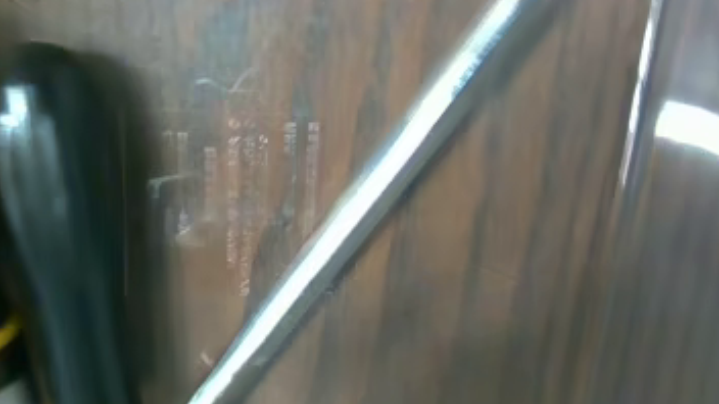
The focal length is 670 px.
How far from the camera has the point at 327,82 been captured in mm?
133

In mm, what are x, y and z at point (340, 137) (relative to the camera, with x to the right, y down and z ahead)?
(-4, -13, 136)

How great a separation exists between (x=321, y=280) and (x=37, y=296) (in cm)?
5.9

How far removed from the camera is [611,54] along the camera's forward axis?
0.465 feet

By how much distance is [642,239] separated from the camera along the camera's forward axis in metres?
0.155

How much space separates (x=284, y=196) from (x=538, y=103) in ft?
0.178

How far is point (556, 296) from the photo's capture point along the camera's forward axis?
0.506 feet

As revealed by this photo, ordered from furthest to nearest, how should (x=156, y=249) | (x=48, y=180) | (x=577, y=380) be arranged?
(x=577, y=380)
(x=156, y=249)
(x=48, y=180)

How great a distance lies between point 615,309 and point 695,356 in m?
0.024

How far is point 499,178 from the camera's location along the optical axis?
0.145 meters

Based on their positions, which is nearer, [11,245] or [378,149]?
[11,245]

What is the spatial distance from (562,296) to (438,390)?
3.5cm

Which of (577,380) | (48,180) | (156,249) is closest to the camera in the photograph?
(48,180)

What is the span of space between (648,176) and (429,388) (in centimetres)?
6.5

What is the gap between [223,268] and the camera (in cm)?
13.9

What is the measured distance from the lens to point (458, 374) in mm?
155

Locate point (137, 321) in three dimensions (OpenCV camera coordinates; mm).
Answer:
(-48, 26, 138)

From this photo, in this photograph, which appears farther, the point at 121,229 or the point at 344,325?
the point at 344,325

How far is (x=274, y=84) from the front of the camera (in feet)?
0.431

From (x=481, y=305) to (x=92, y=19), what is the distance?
0.101 meters

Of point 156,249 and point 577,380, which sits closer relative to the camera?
point 156,249

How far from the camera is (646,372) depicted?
0.538 ft

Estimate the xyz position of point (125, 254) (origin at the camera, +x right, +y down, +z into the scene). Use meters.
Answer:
(-0.049, 0.011, 0.134)
